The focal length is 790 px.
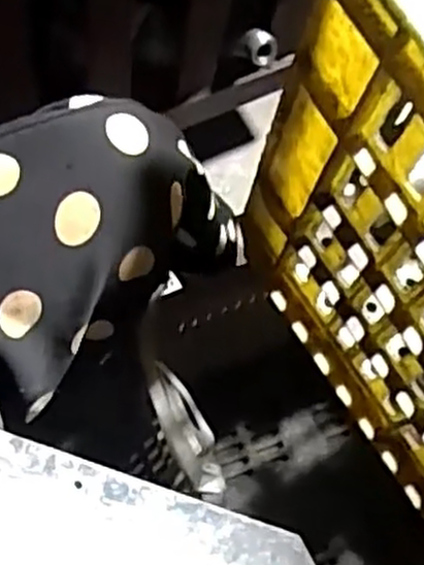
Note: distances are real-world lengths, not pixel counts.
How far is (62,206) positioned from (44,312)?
6.0 centimetres

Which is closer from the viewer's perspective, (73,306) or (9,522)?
(9,522)

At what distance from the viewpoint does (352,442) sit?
832 millimetres

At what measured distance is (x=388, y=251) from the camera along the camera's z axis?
43.1 cm

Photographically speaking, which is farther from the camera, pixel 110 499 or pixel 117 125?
pixel 117 125

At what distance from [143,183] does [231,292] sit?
20.7cm

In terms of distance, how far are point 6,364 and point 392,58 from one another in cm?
23.9

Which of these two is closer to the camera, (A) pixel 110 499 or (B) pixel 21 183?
(A) pixel 110 499

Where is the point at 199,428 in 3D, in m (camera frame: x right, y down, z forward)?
(-0.009, 0.100, 0.533)

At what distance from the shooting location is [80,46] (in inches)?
25.52

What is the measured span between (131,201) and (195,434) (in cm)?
18.8

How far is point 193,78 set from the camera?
760 mm

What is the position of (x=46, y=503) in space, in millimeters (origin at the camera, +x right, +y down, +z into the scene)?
(-77, 104, 357)

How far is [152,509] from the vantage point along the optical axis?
14.25 inches

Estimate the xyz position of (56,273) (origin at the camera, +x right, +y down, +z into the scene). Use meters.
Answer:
(-0.082, -0.005, 0.413)

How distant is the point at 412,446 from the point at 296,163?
21.1 centimetres

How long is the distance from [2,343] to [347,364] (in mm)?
259

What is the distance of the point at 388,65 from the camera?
0.342m

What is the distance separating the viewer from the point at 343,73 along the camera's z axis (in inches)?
15.49

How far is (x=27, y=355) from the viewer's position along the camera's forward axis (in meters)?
0.423

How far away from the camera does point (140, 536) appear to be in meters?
0.360
